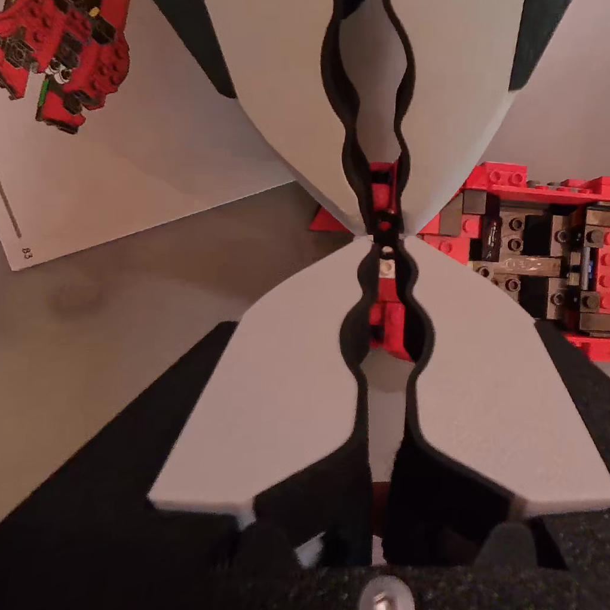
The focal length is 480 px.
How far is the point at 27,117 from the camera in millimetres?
185

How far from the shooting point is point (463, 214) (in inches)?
6.11

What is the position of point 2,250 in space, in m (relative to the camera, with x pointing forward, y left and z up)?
(0.191, 0.101, 0.020)

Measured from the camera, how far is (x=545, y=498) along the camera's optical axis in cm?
6.0

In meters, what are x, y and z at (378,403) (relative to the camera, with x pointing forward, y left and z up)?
(0.187, -0.031, -0.038)

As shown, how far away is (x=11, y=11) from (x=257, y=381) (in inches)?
6.91

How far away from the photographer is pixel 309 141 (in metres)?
0.115

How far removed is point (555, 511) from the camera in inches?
2.33

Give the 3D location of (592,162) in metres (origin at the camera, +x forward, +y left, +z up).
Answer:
(0.172, -0.116, 0.058)

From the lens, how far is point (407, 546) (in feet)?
0.615

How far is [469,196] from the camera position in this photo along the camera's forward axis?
0.504ft

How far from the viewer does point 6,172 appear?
187 mm

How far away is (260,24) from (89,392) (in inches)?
5.69

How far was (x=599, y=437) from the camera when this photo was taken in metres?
0.066
